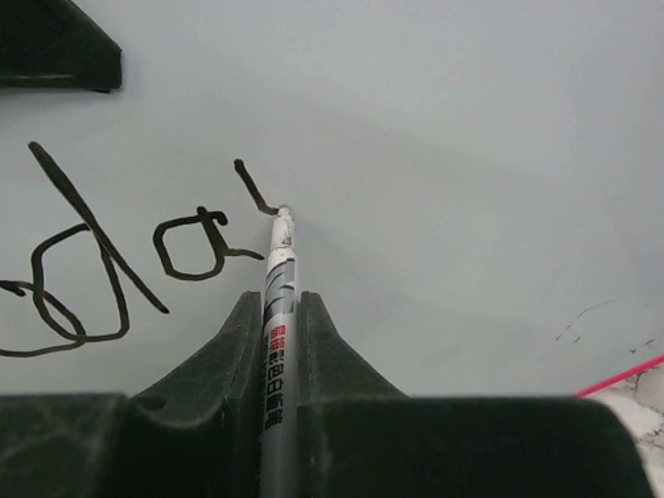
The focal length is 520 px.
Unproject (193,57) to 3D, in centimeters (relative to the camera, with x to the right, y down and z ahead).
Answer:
(-4.1, -5.6, 14.8)

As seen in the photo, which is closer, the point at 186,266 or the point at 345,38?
the point at 345,38

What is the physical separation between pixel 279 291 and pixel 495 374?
7.10 inches

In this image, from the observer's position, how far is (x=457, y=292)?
236 millimetres

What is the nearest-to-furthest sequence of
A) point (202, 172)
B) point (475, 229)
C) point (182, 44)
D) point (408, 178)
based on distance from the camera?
point (182, 44)
point (202, 172)
point (408, 178)
point (475, 229)

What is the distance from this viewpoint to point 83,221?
167mm

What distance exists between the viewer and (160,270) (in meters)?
0.18

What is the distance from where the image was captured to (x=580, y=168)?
0.703 ft

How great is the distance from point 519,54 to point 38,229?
171 mm

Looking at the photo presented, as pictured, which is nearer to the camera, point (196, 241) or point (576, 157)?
point (196, 241)

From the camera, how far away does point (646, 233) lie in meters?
0.25

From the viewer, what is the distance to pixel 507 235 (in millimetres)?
225

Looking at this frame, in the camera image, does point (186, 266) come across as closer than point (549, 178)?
Yes

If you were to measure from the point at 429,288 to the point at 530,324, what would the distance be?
6.9 cm

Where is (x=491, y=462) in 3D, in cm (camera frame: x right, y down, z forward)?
(1.1, 1.4, 3.5)

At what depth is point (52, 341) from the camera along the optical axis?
0.622ft

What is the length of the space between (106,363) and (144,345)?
0.02 meters

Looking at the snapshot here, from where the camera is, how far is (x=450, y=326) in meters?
0.25

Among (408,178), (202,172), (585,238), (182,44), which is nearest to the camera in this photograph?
(182,44)

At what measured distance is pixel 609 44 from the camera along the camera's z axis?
0.606ft

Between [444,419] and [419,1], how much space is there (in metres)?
0.15

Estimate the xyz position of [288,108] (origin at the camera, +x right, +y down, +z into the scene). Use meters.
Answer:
(-0.014, -0.045, 0.165)
